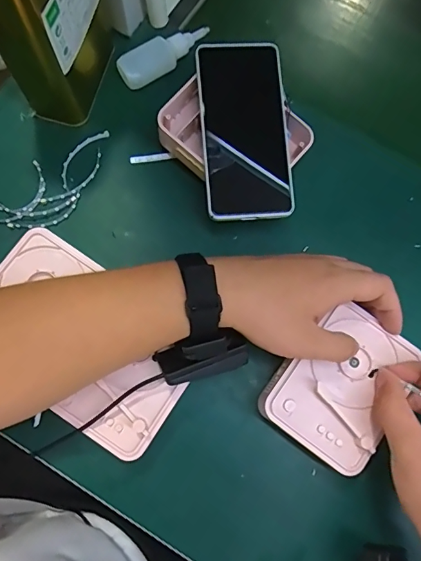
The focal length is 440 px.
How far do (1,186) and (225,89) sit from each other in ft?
0.789

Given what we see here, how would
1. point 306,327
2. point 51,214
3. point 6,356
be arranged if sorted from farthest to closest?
point 51,214 → point 306,327 → point 6,356

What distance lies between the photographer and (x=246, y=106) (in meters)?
0.400

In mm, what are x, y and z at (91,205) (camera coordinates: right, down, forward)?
(-120, -76, 445)

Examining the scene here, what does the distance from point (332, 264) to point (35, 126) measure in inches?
13.25

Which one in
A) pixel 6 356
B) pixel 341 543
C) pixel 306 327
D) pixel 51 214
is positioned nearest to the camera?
pixel 6 356

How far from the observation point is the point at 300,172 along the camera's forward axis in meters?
0.523

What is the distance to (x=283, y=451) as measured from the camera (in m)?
0.400

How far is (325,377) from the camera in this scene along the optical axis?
376 mm

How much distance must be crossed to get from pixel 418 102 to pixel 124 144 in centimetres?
73.6

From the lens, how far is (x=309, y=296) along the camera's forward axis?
0.336 m

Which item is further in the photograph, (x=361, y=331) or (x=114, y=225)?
(x=114, y=225)

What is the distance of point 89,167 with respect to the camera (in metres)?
0.449

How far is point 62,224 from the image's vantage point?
0.437 m

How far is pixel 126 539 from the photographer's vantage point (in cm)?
47.9

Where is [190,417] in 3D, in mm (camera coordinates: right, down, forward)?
(-18, 127, 407)

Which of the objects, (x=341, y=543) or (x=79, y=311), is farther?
(x=341, y=543)

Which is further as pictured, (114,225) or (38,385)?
(114,225)

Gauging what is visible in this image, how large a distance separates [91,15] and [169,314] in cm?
28.6

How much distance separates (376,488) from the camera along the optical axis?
38.5cm

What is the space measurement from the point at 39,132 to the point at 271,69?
0.244 metres

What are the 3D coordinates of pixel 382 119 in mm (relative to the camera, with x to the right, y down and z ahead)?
(371, -346, 948)

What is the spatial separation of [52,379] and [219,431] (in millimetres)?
170
